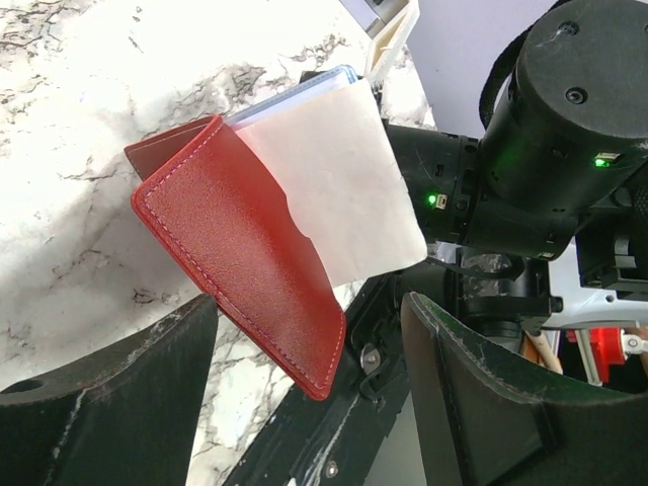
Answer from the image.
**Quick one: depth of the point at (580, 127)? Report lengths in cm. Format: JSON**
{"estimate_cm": 13.1}

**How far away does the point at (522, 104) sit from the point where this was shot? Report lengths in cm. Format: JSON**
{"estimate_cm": 14.5}

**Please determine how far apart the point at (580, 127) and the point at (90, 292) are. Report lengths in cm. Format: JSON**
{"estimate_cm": 22.5}

